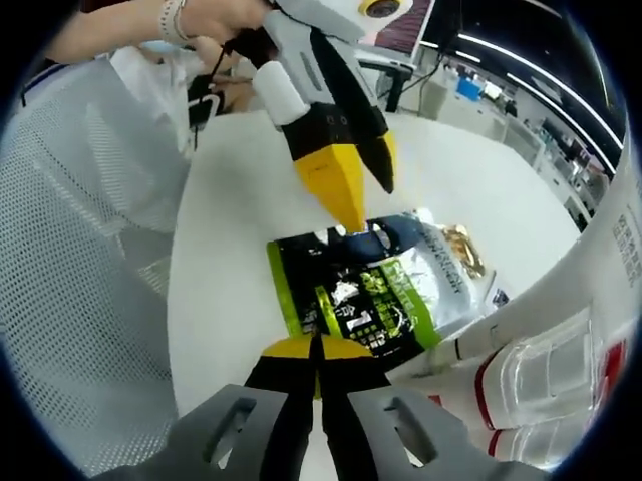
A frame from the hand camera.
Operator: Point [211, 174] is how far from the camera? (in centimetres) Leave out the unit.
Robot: 21.2
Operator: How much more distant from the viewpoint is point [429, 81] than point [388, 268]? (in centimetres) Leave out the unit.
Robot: 204.0
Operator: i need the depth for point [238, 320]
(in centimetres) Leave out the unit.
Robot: 12.5
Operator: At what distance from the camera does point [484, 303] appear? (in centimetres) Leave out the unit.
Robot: 14.4
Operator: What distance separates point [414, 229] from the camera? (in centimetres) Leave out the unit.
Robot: 18.3
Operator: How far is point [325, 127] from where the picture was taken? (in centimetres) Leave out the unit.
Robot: 8.4
